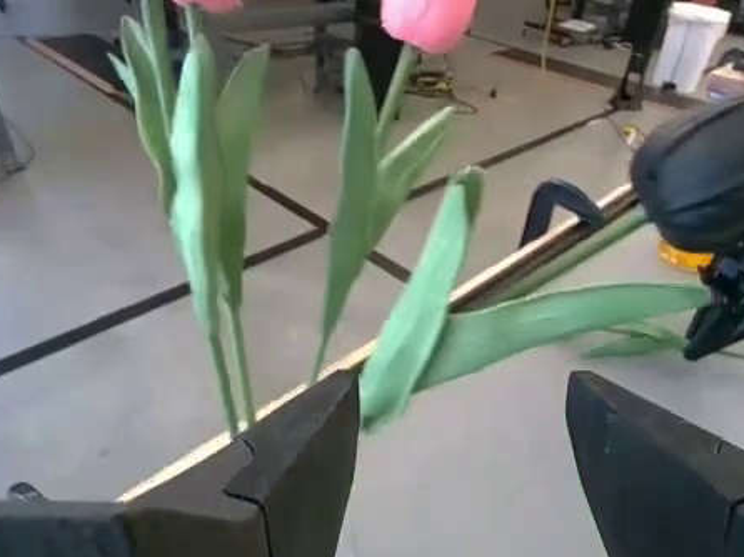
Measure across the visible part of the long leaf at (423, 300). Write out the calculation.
Physical size: about 1.3 cm
Edges: (404, 291), (447, 311)
Size in pixels = sqrt((447 - 404)^2 + (311 - 291)^2) = 47 px
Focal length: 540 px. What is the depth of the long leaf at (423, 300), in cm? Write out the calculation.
Depth = focal length * physical size / size in pixels = 540 * 1.3 / 47 = 14.9 cm
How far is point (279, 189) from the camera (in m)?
2.603
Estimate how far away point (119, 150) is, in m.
2.799
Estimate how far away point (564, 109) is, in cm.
393.7
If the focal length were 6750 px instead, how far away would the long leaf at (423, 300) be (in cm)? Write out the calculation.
Depth = focal length * physical size / size in pixels = 6750 * 1.3 / 47 = 186.7 cm
